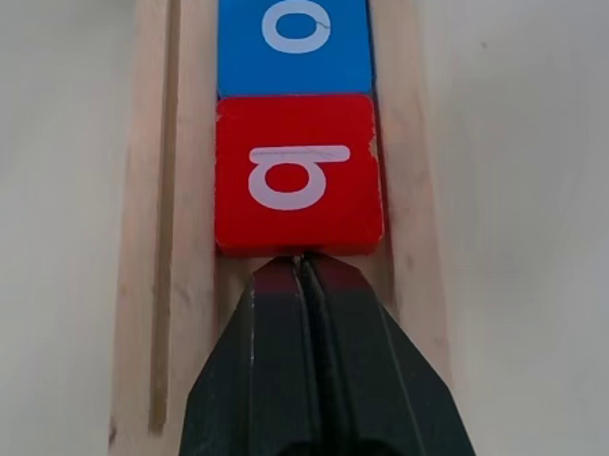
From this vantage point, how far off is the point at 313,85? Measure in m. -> 0.102 metres
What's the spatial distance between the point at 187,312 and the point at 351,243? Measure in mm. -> 31 millimetres
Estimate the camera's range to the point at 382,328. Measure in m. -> 0.070 metres
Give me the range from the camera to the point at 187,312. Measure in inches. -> 3.6 inches
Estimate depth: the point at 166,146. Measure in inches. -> 4.0 inches
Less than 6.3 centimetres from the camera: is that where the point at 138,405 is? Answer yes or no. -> no
